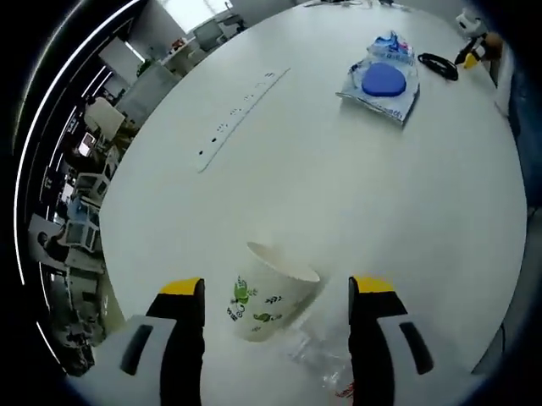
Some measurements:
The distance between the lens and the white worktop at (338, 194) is 7.5 inches.
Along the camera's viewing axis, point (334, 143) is 8.3 inches out.
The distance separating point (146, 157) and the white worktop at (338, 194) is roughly 20.4 inches.
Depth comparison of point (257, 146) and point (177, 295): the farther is point (257, 146).
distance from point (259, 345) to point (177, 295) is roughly 5.7 inches
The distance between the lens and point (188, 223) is 10.0 inches.
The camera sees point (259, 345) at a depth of 6.2 inches.
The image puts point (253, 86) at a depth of 12.8 inches.
